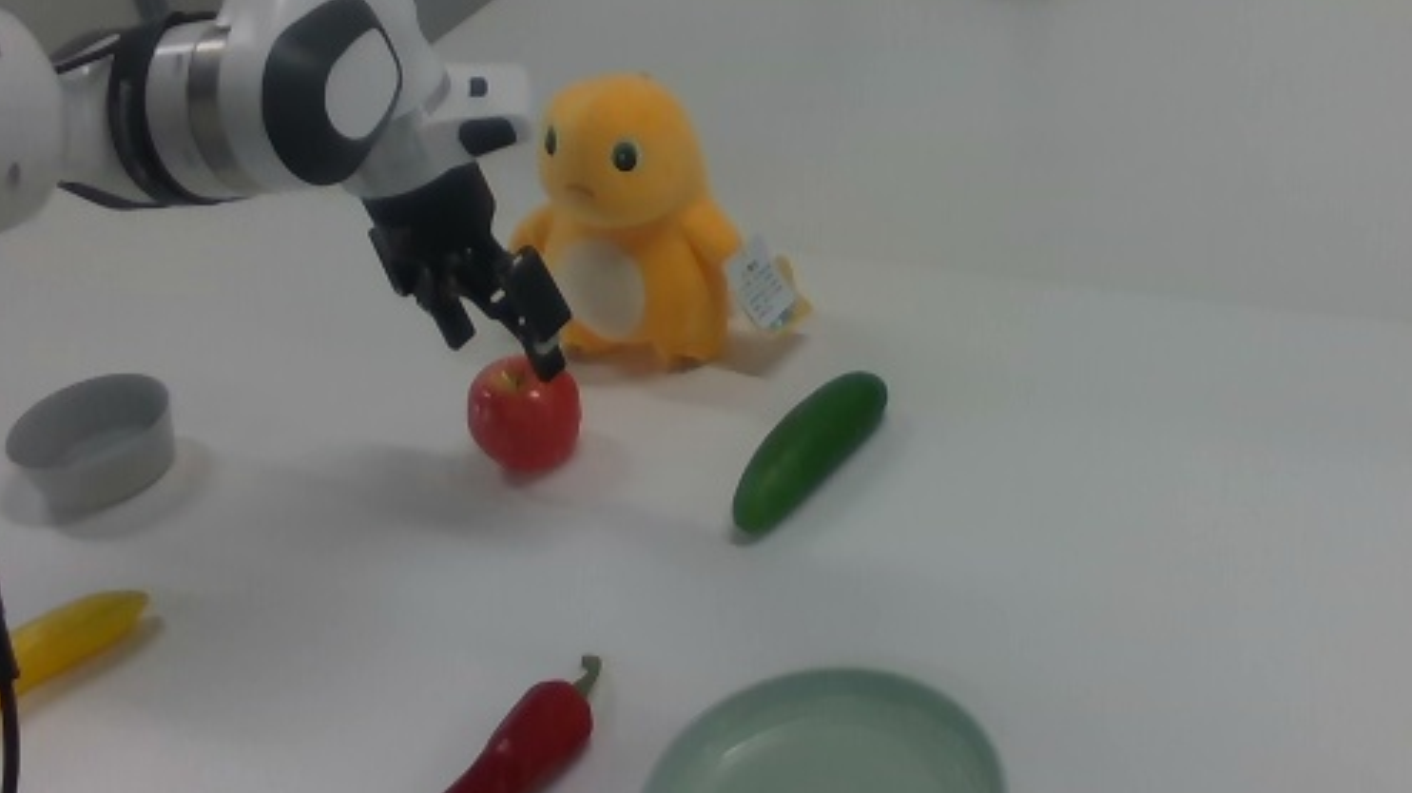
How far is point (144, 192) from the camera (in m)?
0.950
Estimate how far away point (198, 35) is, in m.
0.923
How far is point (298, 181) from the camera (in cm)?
92.3
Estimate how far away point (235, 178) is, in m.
0.924
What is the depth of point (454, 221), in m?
1.065
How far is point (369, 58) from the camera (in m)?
0.940
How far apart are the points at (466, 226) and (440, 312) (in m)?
0.123
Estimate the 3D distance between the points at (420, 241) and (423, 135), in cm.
7.7
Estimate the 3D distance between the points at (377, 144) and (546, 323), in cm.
16.0
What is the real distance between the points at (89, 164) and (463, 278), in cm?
24.9
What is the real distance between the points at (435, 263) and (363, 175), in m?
0.105
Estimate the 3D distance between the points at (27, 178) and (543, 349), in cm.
44.1
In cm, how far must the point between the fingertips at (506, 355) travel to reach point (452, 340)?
4.5
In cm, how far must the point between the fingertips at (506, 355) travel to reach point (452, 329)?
4.6
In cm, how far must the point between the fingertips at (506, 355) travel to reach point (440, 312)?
5.4
